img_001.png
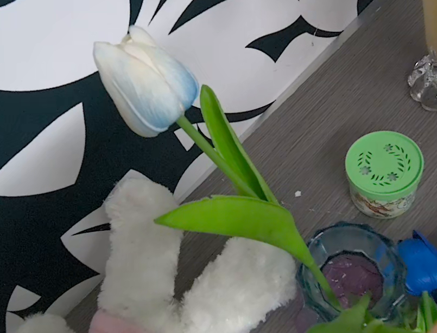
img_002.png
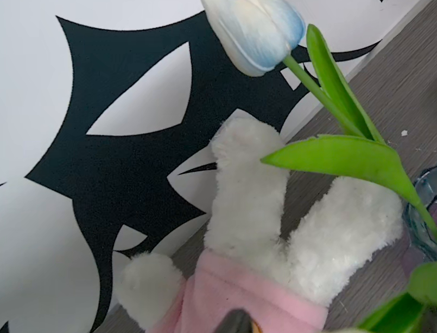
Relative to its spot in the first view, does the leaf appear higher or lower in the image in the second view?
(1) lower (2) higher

(2) higher

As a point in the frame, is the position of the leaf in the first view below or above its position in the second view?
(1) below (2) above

(1) below

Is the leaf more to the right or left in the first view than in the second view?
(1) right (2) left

(2) left

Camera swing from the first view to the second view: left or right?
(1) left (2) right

(1) left

